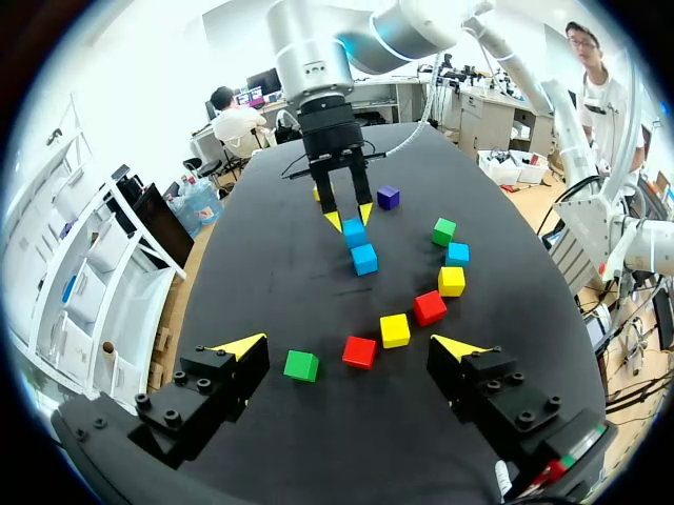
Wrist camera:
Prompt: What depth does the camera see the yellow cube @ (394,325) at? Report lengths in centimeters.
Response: 23.9 cm.

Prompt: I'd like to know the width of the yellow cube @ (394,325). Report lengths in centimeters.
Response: 3.1 cm.

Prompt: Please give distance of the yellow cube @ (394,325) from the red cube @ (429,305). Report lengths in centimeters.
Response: 4.9 cm.

